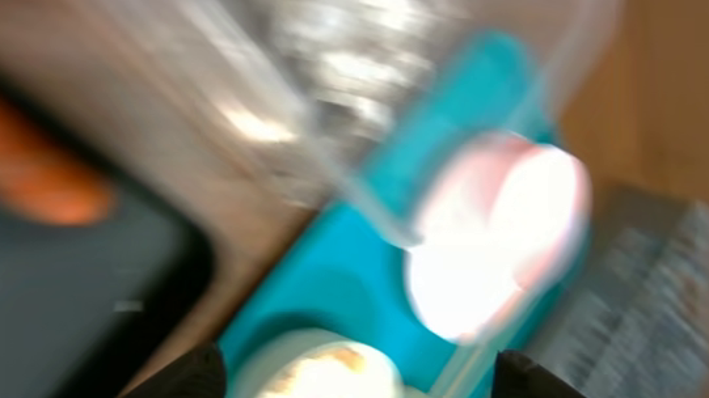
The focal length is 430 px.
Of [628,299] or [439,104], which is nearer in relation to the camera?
[439,104]

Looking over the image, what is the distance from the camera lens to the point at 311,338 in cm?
29.2

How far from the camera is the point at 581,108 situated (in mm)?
441

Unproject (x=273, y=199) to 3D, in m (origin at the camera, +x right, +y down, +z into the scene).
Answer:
(-0.049, 0.001, 0.260)

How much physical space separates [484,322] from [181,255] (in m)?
0.287

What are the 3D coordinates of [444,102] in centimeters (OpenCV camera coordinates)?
(6.7, -7.1, 31.7)

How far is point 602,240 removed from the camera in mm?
501

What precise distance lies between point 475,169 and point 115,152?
253mm

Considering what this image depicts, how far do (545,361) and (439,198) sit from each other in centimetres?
24.8

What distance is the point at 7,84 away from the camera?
6.96 inches

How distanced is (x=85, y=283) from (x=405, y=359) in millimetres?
263

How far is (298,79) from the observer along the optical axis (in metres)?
0.247

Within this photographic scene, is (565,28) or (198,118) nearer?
(198,118)

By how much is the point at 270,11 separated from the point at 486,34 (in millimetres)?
176

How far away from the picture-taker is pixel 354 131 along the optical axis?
0.276 m

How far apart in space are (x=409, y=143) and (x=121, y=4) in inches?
7.45

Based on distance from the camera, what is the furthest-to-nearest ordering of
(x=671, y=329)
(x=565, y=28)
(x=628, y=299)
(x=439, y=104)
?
(x=671, y=329)
(x=628, y=299)
(x=565, y=28)
(x=439, y=104)

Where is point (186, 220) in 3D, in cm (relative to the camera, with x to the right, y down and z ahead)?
(-9.1, 1.2, 23.3)

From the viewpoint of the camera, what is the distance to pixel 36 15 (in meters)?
0.177

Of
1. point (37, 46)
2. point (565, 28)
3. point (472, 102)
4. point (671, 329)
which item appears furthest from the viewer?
point (671, 329)

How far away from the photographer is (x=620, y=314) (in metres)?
0.441

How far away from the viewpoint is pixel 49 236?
19.7 centimetres

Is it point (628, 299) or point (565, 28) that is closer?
point (565, 28)
